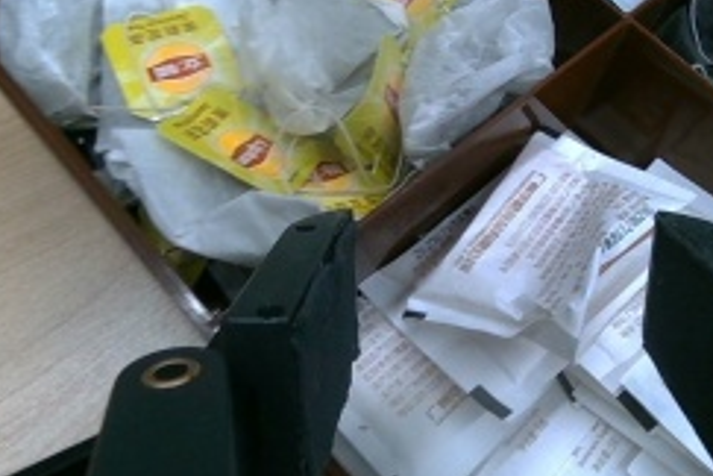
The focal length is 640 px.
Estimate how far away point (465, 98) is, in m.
0.146
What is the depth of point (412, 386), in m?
0.146
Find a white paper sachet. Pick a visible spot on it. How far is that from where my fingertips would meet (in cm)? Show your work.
Where the fingertips would meet: pixel (494, 266), depth ≈ 11.4 cm
White paper sachet: pixel (556, 239), depth ≈ 15.0 cm
Forward = object depth - fingertip depth = 15.0 - 11.4 = 3.6 cm
Right of the fingertips ≈ 1.7 cm
Down from the fingertips ≈ -0.4 cm
Total distance = √(forward² + right² + down²) = √(3.6² + 1.7² + (-0.4)²) = 4.0 cm
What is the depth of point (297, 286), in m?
0.077
